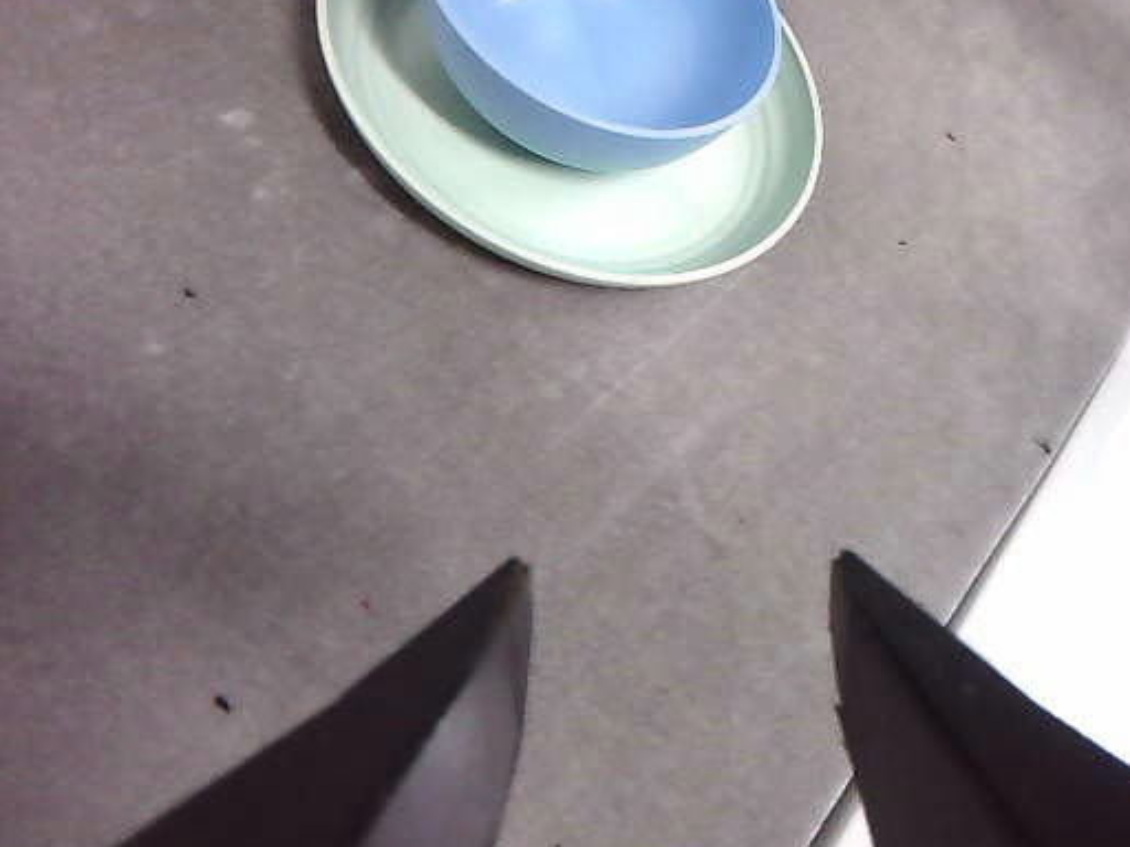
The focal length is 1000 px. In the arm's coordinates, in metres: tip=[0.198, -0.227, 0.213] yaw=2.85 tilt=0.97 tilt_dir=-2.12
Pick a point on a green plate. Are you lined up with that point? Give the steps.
Green plate: pixel (685, 221)
Going straight down, the gripper lands at: (447, 810)
Offset right in the image: about 0.067 m
Offset up in the image: about 0.216 m
Image right, in the arm's axes = (cos(yaw), sin(yaw)) = (cos(2.85), sin(2.85)) = (-0.958, 0.287)
Image up, in the arm's axes = (-sin(yaw), cos(yaw)) = (-0.287, -0.958)
Move = offset right * image right + offset up * image up = 0.067 * (-0.958, 0.287) + 0.216 * (-0.287, -0.958) = (-0.126, -0.188) m
Target = tip + move = (0.198, -0.227) + (-0.126, -0.188) = (0.072, -0.415) m
Length of the move = sqrt((-0.126)^2 + (-0.188)^2) = 0.226 m
Lined up (within 0.02 m)? 0.226 >= 0.02, so no
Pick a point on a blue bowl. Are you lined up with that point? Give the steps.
Blue bowl: pixel (603, 12)
Going straight down, the gripper lands at: (447, 810)
Offset right in the image: about 0.024 m
Offset up in the image: about 0.308 m
Image right, in the arm's axes = (cos(yaw), sin(yaw)) = (cos(2.85), sin(2.85)) = (-0.958, 0.287)
Image up, in the arm's axes = (-sin(yaw), cos(yaw)) = (-0.287, -0.958)
Move = offset right * image right + offset up * image up = 0.024 * (-0.958, 0.287) + 0.308 * (-0.287, -0.958) = (-0.111, -0.288) m
Target = tip + move = (0.198, -0.227) + (-0.111, -0.288) = (0.087, -0.515) m
Length of the move = sqrt((-0.111)^2 + (-0.288)^2) = 0.309 m
Lined up (within 0.02 m)? 0.309 >= 0.02, so no
